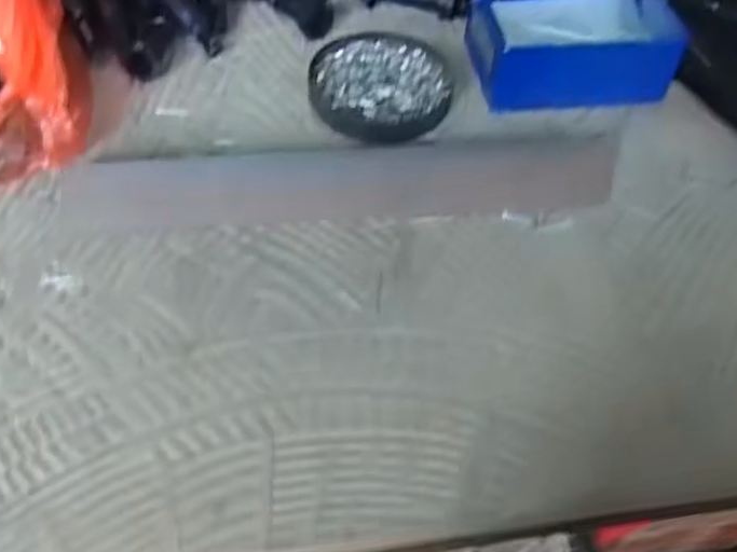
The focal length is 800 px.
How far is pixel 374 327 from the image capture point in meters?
0.377

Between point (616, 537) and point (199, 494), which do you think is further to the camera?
point (616, 537)

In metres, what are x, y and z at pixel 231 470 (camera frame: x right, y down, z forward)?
(-0.056, 0.080, 0.324)

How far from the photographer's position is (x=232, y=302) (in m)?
0.378

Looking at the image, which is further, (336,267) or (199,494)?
(336,267)

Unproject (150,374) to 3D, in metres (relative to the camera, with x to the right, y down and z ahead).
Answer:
(-0.097, 0.044, 0.351)

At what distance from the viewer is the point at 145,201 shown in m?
0.418

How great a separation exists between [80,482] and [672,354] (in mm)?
272

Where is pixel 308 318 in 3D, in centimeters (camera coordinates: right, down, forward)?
(-2.9, 2.0, 37.6)

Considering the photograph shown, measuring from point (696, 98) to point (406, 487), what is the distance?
31.6 cm

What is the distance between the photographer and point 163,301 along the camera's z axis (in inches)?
14.82

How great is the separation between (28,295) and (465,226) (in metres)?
0.223

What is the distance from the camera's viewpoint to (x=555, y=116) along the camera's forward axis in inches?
19.03

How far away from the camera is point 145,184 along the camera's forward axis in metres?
0.426

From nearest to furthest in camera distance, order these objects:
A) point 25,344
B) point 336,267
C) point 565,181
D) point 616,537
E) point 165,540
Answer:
point 165,540, point 25,344, point 336,267, point 565,181, point 616,537

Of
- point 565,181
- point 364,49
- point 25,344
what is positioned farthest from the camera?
point 364,49

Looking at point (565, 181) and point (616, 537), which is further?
point (616, 537)

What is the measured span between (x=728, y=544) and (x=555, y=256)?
85.0cm

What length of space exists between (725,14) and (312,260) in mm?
315

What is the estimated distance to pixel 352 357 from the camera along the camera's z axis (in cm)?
36.5

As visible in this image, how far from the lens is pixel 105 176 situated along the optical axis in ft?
1.402

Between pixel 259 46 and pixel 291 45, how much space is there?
0.069 ft

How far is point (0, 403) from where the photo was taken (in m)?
0.337
